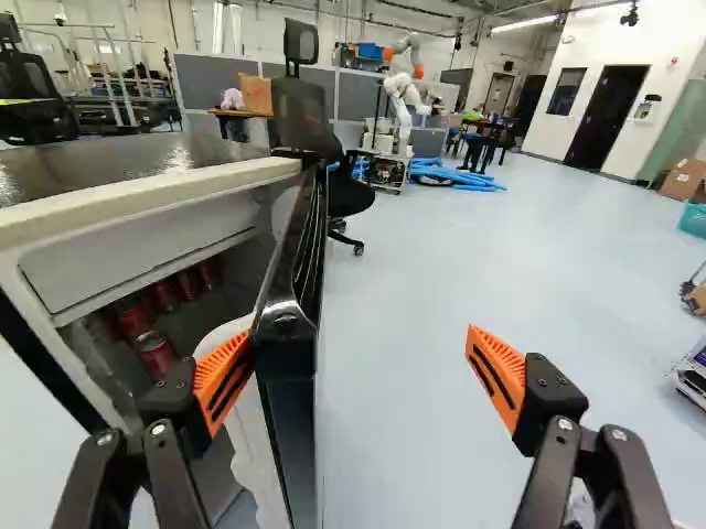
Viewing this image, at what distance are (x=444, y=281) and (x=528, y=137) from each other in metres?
7.714

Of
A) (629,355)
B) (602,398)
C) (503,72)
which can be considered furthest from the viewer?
(503,72)

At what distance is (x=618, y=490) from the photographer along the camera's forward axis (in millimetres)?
85

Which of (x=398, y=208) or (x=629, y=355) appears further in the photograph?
(x=398, y=208)

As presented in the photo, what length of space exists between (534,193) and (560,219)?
3.761 ft

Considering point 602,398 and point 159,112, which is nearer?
point 602,398

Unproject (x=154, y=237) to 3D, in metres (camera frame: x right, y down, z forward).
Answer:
(-0.310, -0.059, 0.385)

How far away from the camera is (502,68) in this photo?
7503 mm

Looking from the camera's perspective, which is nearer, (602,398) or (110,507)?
(110,507)

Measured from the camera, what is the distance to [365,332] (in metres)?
1.236

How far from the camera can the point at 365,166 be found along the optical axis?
3.290 meters

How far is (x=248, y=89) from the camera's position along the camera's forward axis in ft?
7.952

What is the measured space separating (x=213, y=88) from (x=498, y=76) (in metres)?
8.305

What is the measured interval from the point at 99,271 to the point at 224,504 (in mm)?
553

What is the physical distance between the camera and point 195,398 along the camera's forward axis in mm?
115

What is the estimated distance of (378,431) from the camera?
2.843ft

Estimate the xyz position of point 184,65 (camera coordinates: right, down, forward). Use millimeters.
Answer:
(-1775, -2094, 2519)

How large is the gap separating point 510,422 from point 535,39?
10958 mm

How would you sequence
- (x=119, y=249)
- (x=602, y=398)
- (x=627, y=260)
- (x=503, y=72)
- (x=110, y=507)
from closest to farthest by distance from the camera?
(x=110, y=507) < (x=119, y=249) < (x=602, y=398) < (x=627, y=260) < (x=503, y=72)

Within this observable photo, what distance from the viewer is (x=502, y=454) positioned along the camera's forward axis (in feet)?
2.837

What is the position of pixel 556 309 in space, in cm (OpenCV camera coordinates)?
(114.9, 19.1, 156.3)

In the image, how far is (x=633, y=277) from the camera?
1.990 meters

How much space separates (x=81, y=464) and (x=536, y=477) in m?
0.159
